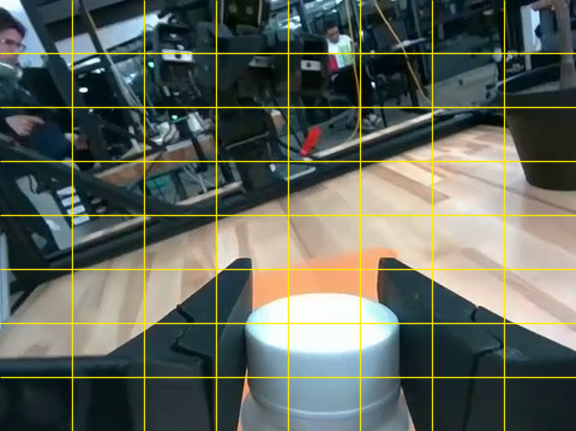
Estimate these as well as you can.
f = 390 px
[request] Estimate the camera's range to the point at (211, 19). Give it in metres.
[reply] Roughly 0.400m
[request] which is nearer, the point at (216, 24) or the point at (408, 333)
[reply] The point at (408, 333)
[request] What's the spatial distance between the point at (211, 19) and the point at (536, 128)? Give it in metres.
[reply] Roughly 0.330m
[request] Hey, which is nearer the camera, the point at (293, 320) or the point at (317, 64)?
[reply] The point at (293, 320)
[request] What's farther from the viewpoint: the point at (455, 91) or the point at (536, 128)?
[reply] The point at (455, 91)
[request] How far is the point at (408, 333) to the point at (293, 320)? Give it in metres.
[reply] Roughly 0.026m
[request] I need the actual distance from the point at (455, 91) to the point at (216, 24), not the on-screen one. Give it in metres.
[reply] Roughly 3.846m
